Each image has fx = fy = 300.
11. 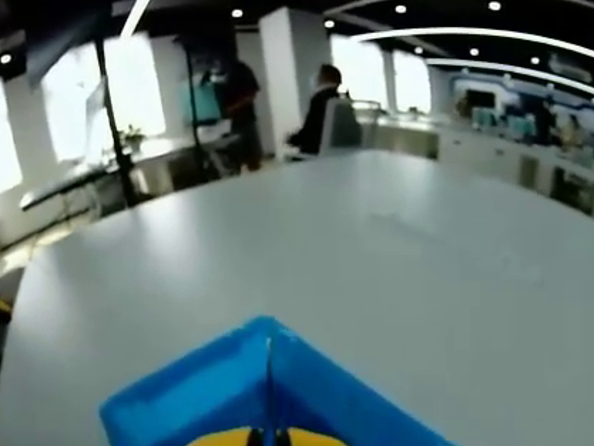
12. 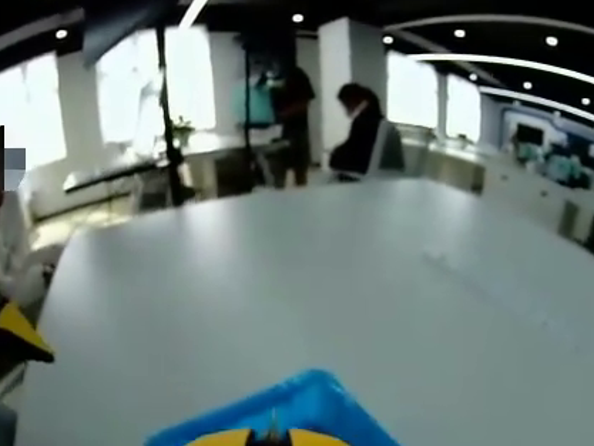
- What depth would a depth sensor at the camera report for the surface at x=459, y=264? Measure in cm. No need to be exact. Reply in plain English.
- 45 centimetres or so.
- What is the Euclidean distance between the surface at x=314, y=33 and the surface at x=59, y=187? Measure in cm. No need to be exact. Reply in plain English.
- approx 425 centimetres
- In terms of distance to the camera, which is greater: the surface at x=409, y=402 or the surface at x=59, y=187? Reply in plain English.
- Looks like the surface at x=59, y=187.
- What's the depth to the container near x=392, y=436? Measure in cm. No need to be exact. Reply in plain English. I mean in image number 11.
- Estimated at 12 centimetres.
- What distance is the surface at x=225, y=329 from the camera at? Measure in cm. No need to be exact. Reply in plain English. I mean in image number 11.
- Maybe 26 centimetres.
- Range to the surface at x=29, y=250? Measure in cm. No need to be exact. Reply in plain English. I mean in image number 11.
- About 262 centimetres from the camera.
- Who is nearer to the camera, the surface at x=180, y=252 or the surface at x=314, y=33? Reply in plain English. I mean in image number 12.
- The surface at x=180, y=252 is closer to the camera.
